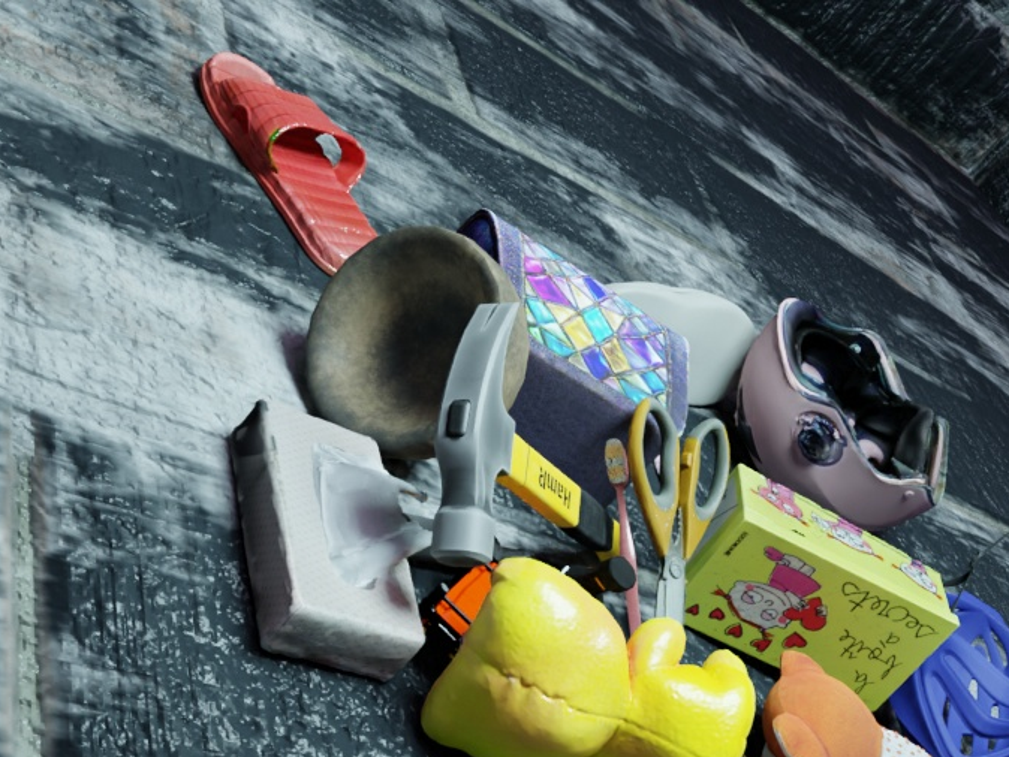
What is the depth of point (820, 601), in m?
1.095
